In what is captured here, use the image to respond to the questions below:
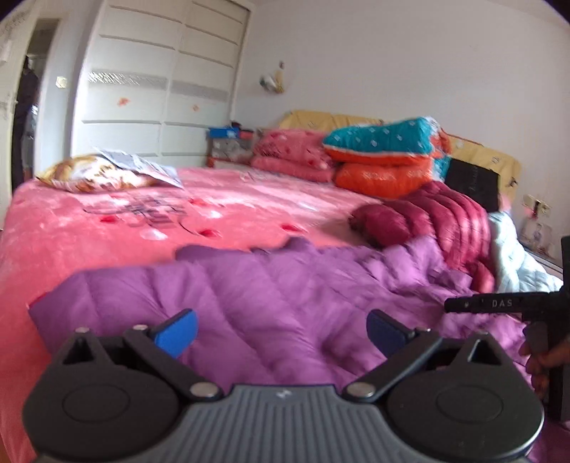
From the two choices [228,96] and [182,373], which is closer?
[182,373]

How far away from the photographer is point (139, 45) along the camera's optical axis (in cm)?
144.7

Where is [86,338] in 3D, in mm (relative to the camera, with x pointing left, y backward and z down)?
(70, -72, 31)

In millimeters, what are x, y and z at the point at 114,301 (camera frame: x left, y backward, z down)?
(102, -137, 31)

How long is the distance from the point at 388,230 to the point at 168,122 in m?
2.270

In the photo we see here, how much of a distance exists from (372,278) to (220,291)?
0.561 ft

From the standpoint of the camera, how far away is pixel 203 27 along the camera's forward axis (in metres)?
1.762

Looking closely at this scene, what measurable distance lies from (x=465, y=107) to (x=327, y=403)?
195.8cm

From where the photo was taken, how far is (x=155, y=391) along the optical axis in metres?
0.056

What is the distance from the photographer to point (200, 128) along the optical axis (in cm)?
231.4

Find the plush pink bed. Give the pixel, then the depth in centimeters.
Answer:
[107,221], 42.3 centimeters

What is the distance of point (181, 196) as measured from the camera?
0.672 m

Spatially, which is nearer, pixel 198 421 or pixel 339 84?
pixel 198 421

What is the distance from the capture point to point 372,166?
127.8 centimetres

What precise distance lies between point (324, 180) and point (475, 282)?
1.186m

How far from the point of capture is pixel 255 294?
18.7 centimetres

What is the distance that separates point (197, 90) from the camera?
2085 mm

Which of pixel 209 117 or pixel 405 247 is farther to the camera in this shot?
pixel 209 117
